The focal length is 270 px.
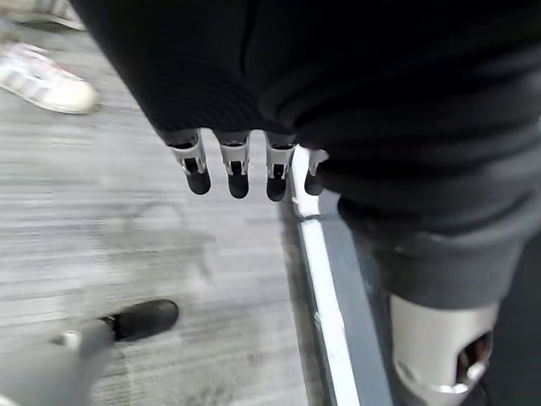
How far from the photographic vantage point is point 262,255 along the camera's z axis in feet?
2.08

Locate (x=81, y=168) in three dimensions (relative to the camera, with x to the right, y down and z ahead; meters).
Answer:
(-0.404, -0.072, 0.590)

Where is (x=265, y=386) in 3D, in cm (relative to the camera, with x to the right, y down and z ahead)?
(-1.1, 38.6, 54.1)

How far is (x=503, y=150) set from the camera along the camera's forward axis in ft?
0.14

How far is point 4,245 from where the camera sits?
504mm

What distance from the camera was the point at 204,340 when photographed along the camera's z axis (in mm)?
539

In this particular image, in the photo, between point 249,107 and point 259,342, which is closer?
point 249,107

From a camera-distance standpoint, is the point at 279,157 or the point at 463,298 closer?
the point at 463,298

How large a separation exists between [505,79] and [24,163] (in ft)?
2.47

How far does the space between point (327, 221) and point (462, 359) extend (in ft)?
1.57

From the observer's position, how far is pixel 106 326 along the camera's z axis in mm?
459

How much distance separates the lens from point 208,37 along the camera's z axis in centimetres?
5.4

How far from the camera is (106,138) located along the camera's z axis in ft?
2.06

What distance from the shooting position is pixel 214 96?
0.240 ft

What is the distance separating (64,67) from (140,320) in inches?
24.11

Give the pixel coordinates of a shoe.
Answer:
(44, 79)

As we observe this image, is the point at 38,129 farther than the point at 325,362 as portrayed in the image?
Yes

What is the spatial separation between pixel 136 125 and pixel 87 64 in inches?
7.74
